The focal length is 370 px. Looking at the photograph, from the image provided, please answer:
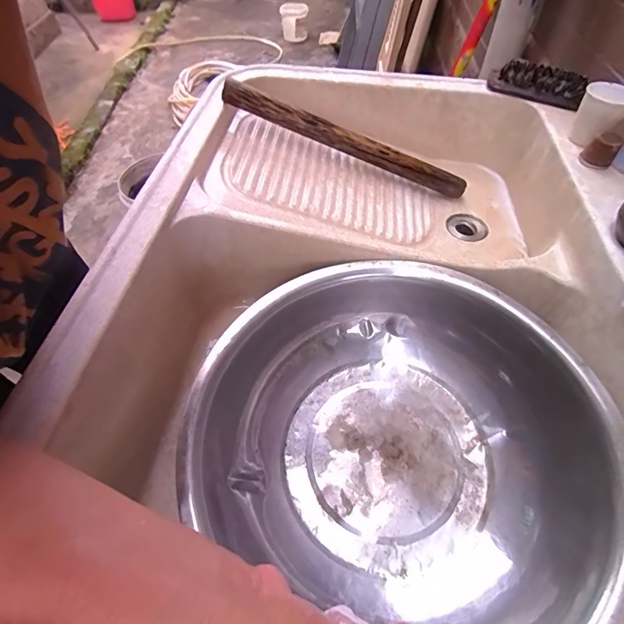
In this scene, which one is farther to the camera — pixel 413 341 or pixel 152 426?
pixel 413 341

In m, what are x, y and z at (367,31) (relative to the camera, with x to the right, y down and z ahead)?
(0.184, -0.931, 1.229)

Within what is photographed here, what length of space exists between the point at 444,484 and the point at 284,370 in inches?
9.27

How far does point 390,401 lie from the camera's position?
49.2 cm

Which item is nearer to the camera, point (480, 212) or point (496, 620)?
point (496, 620)

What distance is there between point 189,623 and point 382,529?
284 millimetres

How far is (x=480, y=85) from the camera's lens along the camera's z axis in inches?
23.88

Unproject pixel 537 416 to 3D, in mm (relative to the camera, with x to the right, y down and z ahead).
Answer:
(250, 116, 411)

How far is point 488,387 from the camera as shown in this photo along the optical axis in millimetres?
449

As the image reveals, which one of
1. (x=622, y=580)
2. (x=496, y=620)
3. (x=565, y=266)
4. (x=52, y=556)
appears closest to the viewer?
(x=52, y=556)

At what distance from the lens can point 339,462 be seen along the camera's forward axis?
454 mm

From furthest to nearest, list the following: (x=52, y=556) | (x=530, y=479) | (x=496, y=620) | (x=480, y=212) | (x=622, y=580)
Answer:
(x=480, y=212) > (x=530, y=479) > (x=496, y=620) > (x=622, y=580) > (x=52, y=556)

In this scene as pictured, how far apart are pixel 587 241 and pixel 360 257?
0.26 metres

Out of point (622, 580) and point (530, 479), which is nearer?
point (622, 580)

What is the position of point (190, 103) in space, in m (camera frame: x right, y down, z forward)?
(-0.707, -1.211, 2.153)

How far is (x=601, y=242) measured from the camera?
407 mm

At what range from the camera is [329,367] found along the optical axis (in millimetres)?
517

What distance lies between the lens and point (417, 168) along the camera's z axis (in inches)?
23.58

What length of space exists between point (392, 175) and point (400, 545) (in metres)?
0.54

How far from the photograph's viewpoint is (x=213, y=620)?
0.18 meters

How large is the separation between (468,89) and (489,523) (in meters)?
0.63

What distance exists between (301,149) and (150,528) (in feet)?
1.81

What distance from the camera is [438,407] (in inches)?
18.97
